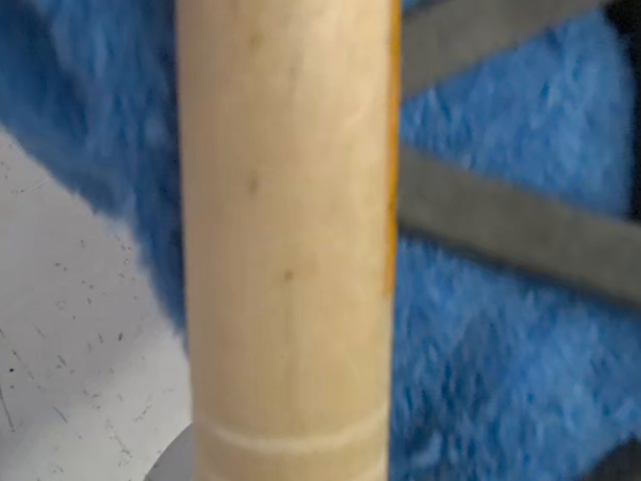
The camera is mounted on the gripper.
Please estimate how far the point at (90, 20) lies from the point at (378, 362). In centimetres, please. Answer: about 4.8 centimeters
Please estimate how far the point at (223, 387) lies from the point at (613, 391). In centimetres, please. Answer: about 5.8 centimeters
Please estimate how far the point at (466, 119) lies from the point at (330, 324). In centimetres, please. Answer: about 4.1 centimeters
